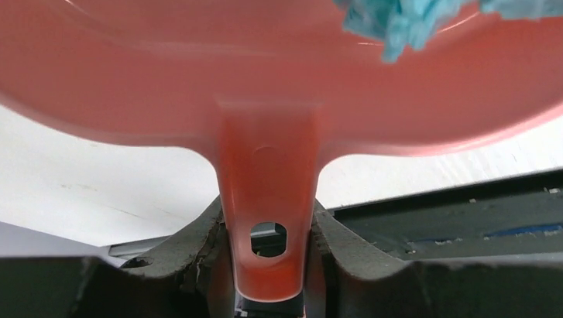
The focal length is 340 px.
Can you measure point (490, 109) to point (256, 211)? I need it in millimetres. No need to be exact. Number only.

73

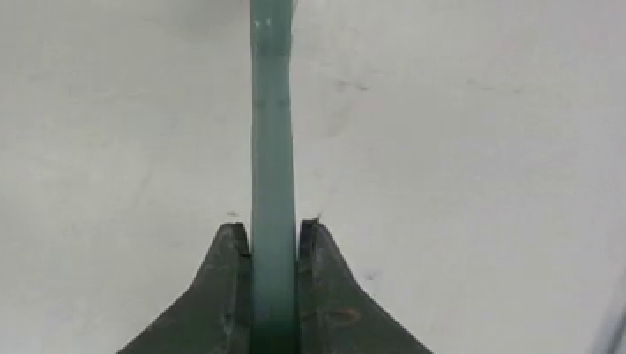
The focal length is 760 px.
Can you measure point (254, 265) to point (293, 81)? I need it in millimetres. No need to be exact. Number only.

261

